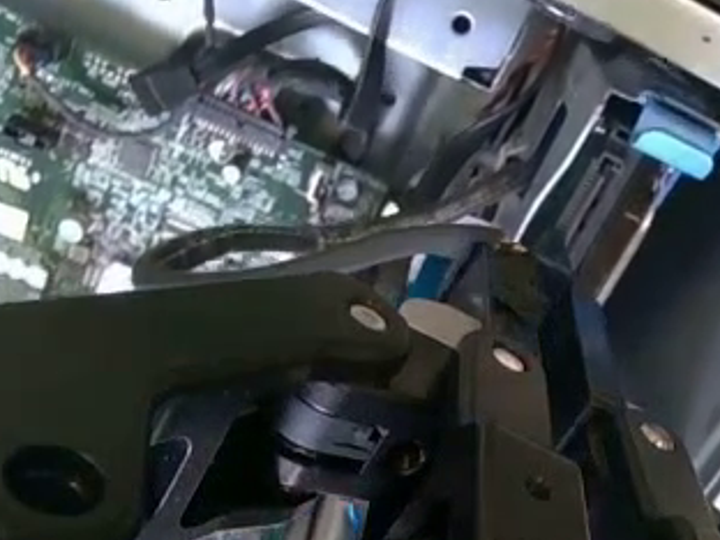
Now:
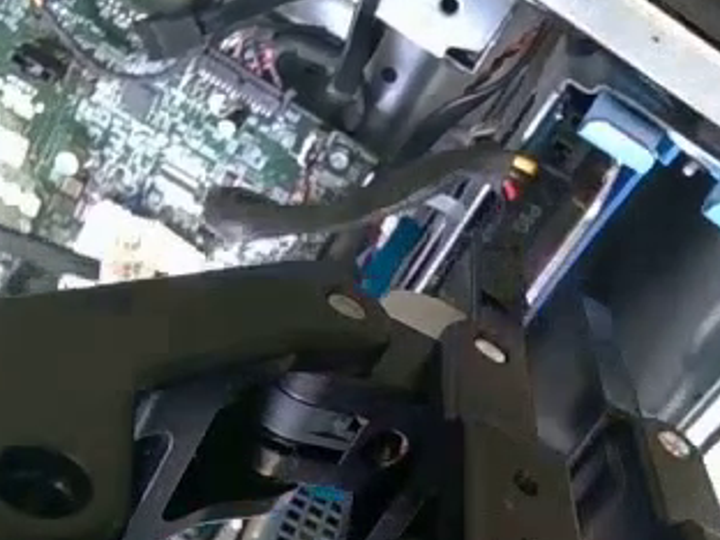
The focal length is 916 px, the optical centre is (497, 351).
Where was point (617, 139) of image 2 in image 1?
[672, 147]
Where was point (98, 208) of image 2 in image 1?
[107, 272]
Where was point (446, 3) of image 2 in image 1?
[458, 22]
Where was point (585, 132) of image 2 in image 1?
[637, 144]
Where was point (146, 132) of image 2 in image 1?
[147, 189]
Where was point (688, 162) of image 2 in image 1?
out of view
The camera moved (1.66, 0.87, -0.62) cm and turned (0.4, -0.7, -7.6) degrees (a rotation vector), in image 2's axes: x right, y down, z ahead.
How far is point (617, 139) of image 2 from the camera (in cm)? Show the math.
In image 1: (672, 147)
Lens distortion: small
With the camera's turn undone = (672, 147) rotated by (-0.4, 0.7, 7.6) degrees = (708, 179)
Shift in x = 708 - 617 = 91 px
Pixels from centre = 708 - 497 = 211 px
Depth = (focal length * move right - pixels from centre * move ahead) / shift = (916 * 1.66 - 211 * (-0.62)) / 91 = (1520.56 - (-130.82)) / 91 = 1651.38 / 91 = 18.1 cm
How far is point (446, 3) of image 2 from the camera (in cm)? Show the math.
In image 1: (458, 22)
Lens distortion: small
With the camera's turn undone = (458, 22) rotated by (-0.4, 0.7, 7.6) degrees = (513, 28)
Shift in x = 513 - 446 = 67 px
Pixels from centre = 513 - 497 = 16 px
Depth = (focal length * move right - pixels from centre * move ahead) / shift = (916 * 1.66 - 16 * (-0.62)) / 67 = (1520.56 - (-9.92)) / 67 = 1530.48 / 67 = 22.8 cm
